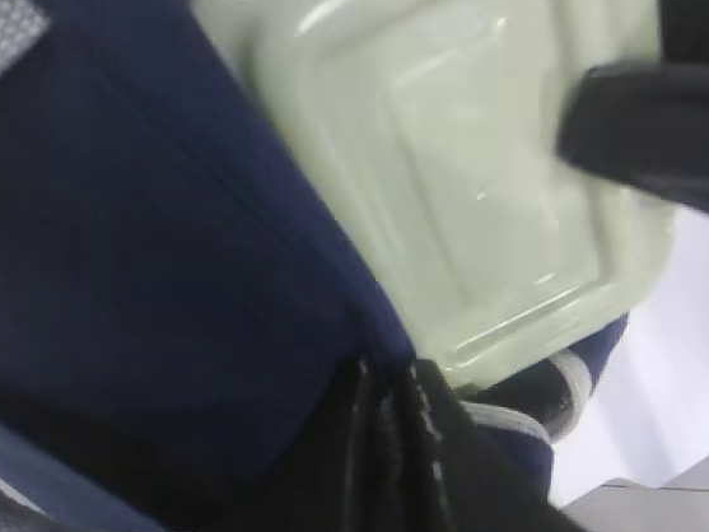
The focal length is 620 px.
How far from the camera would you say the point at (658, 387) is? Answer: About 49.9 centimetres.
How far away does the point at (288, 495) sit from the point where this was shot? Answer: The camera is 8.1 centimetres from the point at (288, 495).
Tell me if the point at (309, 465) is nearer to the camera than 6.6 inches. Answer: Yep.
